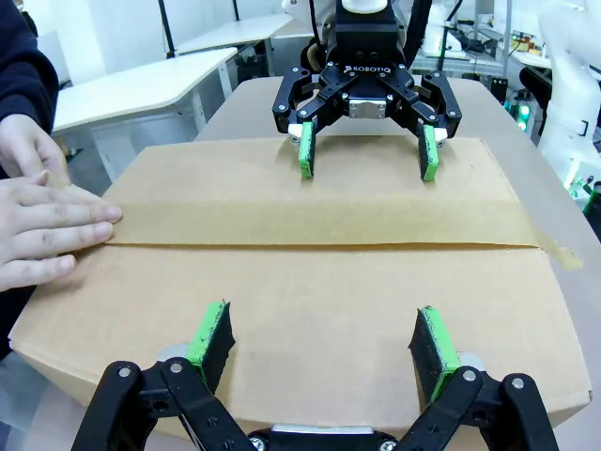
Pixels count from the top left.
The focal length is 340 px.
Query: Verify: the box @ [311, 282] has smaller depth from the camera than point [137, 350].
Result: no
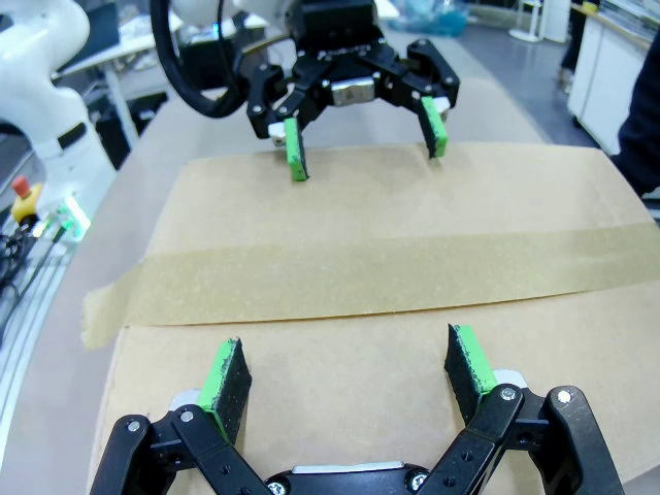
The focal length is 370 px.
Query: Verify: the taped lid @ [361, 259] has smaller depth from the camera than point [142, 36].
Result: yes
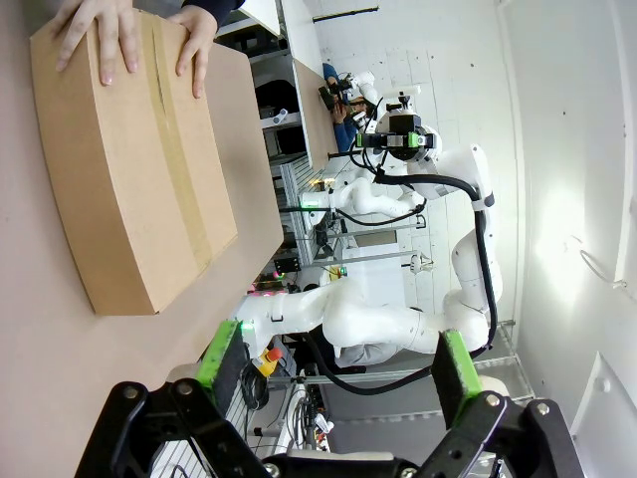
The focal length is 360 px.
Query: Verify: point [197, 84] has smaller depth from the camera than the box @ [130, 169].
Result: no
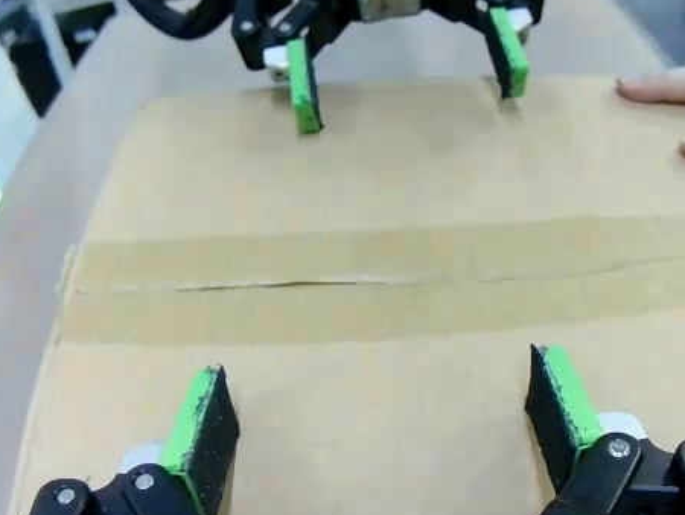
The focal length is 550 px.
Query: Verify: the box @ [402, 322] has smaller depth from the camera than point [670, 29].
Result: yes
